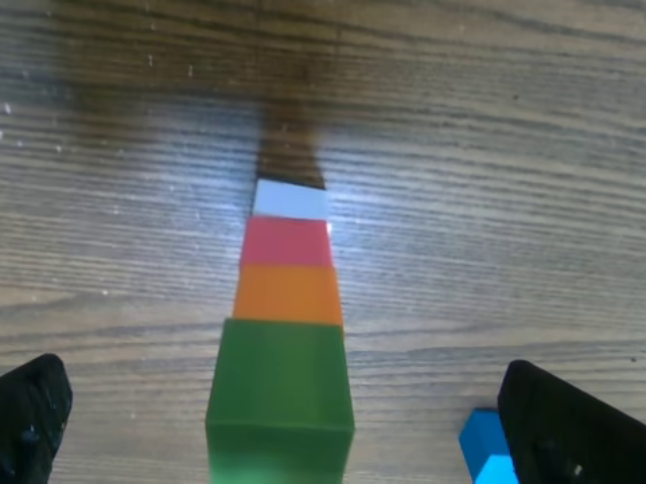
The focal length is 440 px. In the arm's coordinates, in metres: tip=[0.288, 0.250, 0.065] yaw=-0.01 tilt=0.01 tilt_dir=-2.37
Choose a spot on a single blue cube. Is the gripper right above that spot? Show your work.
Single blue cube: pixel (486, 451)
Spot straight below the gripper: (283, 381)
Offset right in the picture ≈ 0.098 m
Offset up in the picture ≈ -0.111 m
Picture right, in the arm's axes = (cos(yaw), sin(yaw)) = (cos(-0.01), sin(-0.01)) = (1.000, -0.010)
Picture up, in the arm's axes = (-sin(yaw), cos(yaw)) = (0.010, 1.000)
Move = offset right × picture right + offset up × picture up = 0.098 × (1.000, -0.010) + (-0.111) × (0.010, 1.000) = (0.097, -0.112) m
New position = tip + move = (0.288, 0.250) + (0.097, -0.112) = (0.385, 0.138) m
Distance to move = √(0.097² + (-0.112)²) = 0.148 m
Lined up (within 0.02 m)? 0.148 ≥ 0.02, so no
